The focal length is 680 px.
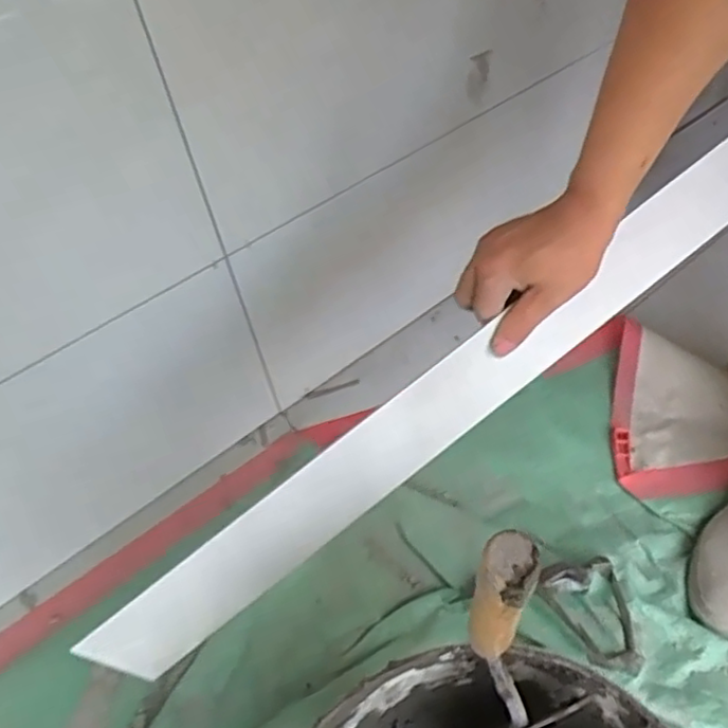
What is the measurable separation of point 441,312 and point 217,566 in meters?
0.665

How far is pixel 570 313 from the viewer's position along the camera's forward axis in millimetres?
623

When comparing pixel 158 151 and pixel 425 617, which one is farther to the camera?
pixel 425 617

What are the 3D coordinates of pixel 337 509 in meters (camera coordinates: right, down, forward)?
(-0.022, 0.126, 0.621)

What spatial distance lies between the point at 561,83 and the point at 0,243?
2.577 feet

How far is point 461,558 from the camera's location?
887 millimetres

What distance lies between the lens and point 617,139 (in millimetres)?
494

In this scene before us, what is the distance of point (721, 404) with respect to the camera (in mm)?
983

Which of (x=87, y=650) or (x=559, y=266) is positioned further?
(x=87, y=650)

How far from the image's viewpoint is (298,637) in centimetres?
86.9

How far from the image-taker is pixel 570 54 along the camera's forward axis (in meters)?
0.972

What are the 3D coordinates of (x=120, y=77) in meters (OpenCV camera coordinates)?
(-0.233, -0.275, 0.648)

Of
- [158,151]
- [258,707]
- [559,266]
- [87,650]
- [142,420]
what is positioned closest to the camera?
[559,266]

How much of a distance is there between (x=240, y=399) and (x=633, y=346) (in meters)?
0.587

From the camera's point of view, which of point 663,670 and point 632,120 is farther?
point 663,670

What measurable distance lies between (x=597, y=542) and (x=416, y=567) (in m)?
0.230

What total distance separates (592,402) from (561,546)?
0.752 feet

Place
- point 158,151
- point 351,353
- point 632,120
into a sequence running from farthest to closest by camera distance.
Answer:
point 351,353, point 158,151, point 632,120

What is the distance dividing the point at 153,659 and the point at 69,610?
33.2cm

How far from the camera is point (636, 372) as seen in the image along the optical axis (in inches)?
39.42

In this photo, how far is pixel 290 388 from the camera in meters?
1.045

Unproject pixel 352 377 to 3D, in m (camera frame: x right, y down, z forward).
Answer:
(-0.015, 0.018, 1.091)

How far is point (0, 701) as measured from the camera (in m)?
0.854
